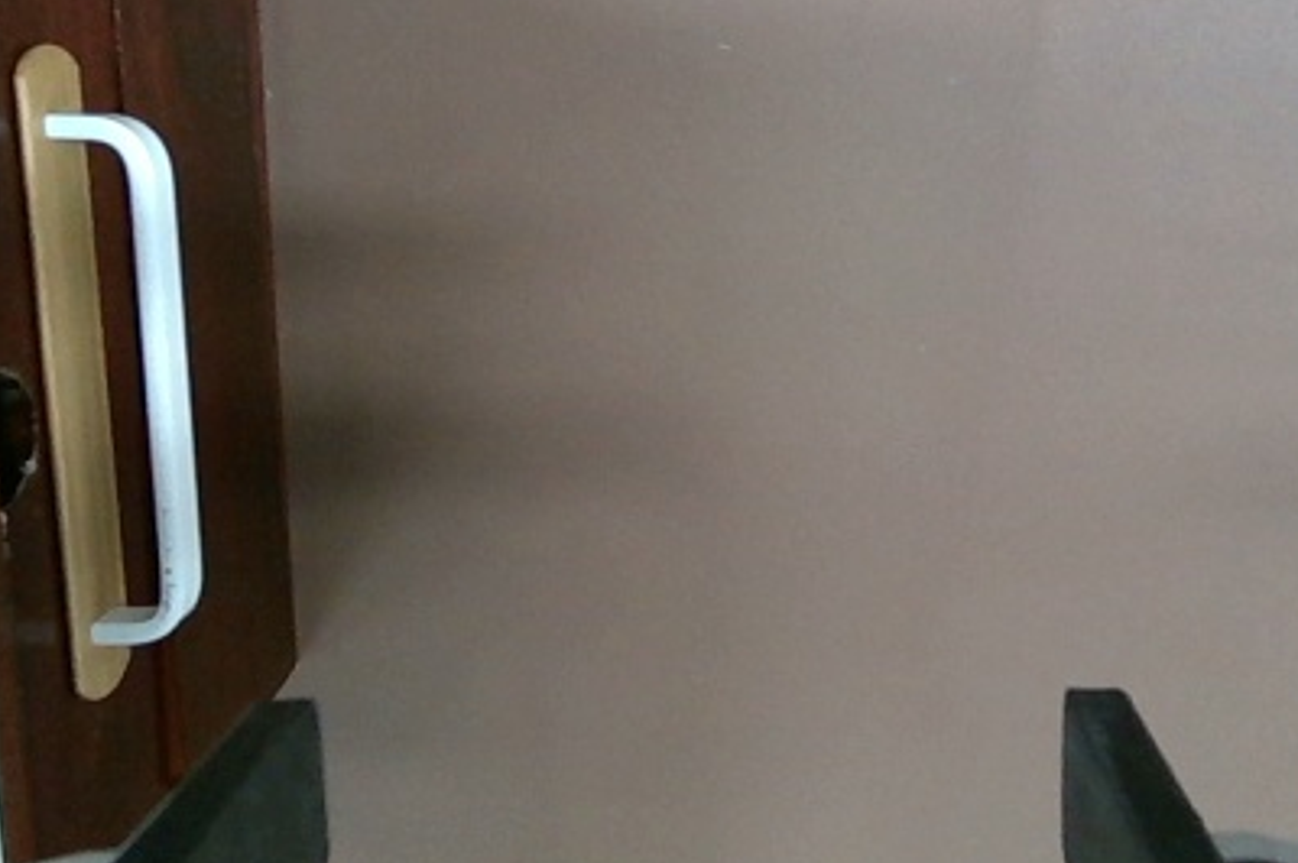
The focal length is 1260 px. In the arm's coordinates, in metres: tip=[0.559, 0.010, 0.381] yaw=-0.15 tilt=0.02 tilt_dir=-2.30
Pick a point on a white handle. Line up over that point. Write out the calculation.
White handle: pixel (154, 186)
Spot straight below the gripper: (752, 216)
Offset right in the image: about -0.177 m
Offset up in the image: about 0.034 m
Image right, in the arm's axes = (cos(yaw), sin(yaw)) = (cos(-0.15), sin(-0.15)) = (0.989, -0.149)
Image up, in the arm's axes = (-sin(yaw), cos(yaw)) = (0.149, 0.989)
Move = offset right * image right + offset up * image up = -0.177 * (0.989, -0.149) + 0.034 * (0.149, 0.989) = (-0.170, 0.060) m
New position = tip + move = (0.559, 0.010) + (-0.170, 0.060) = (0.389, 0.070) m
Length of the move = sqrt((-0.170)^2 + 0.060^2) = 0.180 m
Lined up before moving (within 0.02 m)? 0.180 >= 0.02, so no
